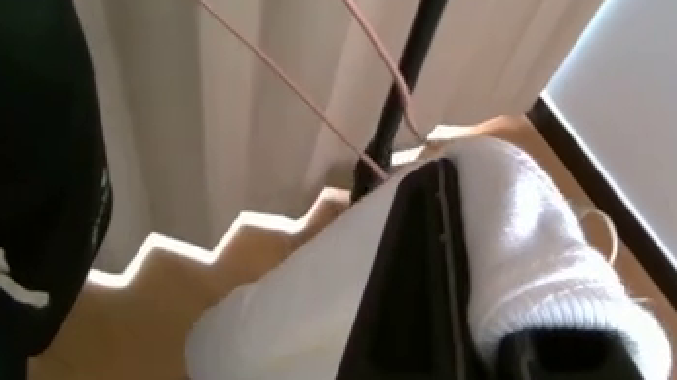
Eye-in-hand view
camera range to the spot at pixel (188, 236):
1.46 metres
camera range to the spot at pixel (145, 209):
1.31 metres
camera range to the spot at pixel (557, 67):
1.59 metres
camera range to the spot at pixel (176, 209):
1.36 metres
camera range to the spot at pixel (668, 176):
1.41 metres
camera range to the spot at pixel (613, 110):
1.50 metres
